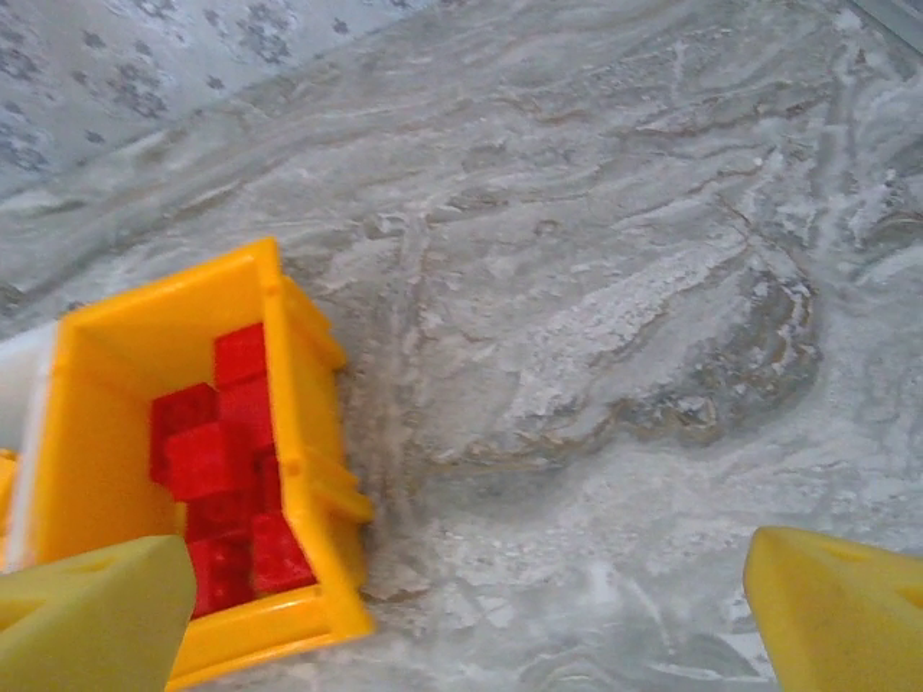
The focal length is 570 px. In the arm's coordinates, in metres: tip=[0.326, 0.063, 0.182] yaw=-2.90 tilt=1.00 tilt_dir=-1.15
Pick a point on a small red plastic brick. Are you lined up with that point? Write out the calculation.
Small red plastic brick: at (280, 565)
Spot straight below the gripper: (578, 629)
Error right in the image ~ -0.115 m
Error up in the image ~ 0.025 m
Image right, in the arm's axes = (cos(yaw), sin(yaw)) = (cos(-2.90), sin(-2.90)) = (-0.971, -0.239)
Image up, in the arm's axes = (-sin(yaw), cos(yaw)) = (0.239, -0.971)
Move = error right * image right + error up * image up = -0.115 * (-0.971, -0.239) + 0.025 * (0.239, -0.971) = (0.118, 0.003) m
Goal = tip + move = (0.326, 0.063) + (0.118, 0.003) = (0.444, 0.066) m
Length of the move = sqrt(0.118**2 + 0.003**2) = 0.118 m
Lined up (within 0.02 m)? 0.118 >= 0.02, so no
